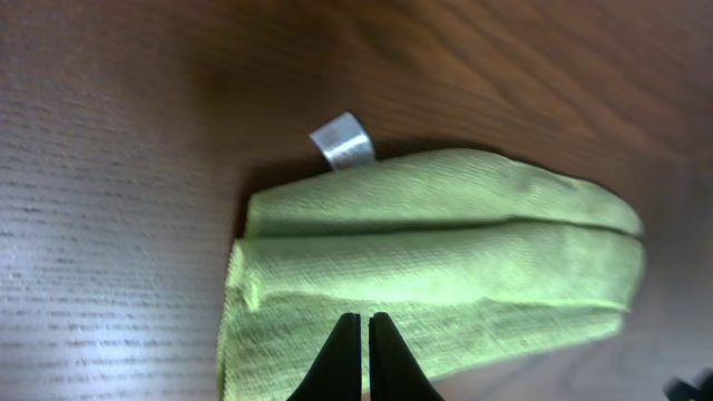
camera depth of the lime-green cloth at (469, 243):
19 cm.
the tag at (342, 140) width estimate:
2 cm.
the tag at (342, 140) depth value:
17 cm.
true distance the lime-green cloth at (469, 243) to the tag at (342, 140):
9 cm.
